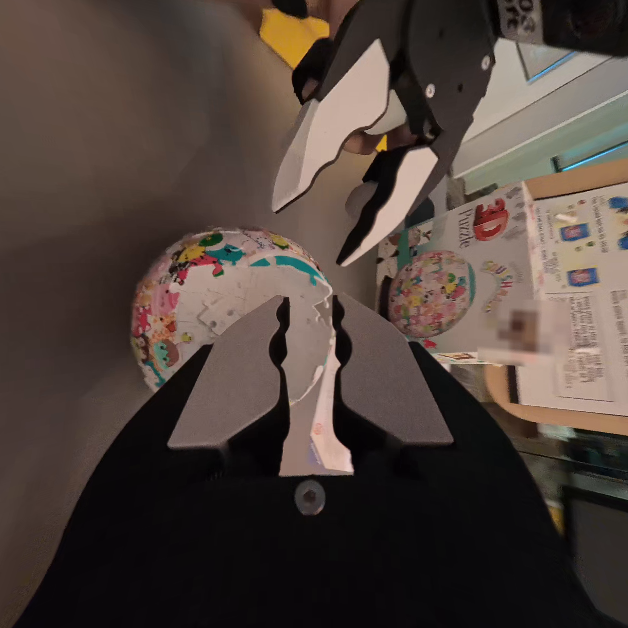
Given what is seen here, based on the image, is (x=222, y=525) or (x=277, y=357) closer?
(x=222, y=525)

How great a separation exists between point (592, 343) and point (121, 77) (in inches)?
21.13

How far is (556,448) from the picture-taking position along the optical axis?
2.883 meters

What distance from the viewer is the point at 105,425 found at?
180 mm

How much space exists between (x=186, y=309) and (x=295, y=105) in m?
0.357

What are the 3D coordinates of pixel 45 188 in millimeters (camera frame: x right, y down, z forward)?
(-180, -84, 177)

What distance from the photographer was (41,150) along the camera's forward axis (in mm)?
178

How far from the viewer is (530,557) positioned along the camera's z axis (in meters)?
0.045

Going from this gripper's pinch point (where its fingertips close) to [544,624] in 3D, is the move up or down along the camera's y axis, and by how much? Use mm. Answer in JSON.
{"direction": "down", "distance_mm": 50}

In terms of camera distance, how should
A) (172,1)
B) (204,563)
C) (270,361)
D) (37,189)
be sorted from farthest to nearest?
(172,1)
(37,189)
(270,361)
(204,563)

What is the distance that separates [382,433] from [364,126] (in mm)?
152

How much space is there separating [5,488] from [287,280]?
0.646 feet

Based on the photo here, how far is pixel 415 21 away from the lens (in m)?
0.125

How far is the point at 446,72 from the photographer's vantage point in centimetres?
14.4

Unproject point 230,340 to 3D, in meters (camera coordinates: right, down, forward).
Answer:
(-0.031, 0.010, 0.096)

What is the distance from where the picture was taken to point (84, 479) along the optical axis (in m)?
0.170

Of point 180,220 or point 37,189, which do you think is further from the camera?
point 180,220

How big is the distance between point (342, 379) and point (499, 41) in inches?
136.32

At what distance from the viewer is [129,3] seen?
0.753 feet

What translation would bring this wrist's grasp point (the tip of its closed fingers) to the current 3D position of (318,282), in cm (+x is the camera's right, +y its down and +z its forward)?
(0.4, -1.1, 0.7)

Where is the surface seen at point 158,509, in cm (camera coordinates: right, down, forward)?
(-2.9, 3.6, 4.9)

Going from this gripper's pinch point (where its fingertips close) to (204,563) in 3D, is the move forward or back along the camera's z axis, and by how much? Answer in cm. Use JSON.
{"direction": "back", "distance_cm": 10.3}

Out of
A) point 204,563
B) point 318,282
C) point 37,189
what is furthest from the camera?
point 37,189

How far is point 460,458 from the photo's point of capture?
6.0 centimetres

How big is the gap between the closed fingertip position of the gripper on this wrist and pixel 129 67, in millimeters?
265

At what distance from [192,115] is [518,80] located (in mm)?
3521

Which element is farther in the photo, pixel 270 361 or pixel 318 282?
pixel 318 282
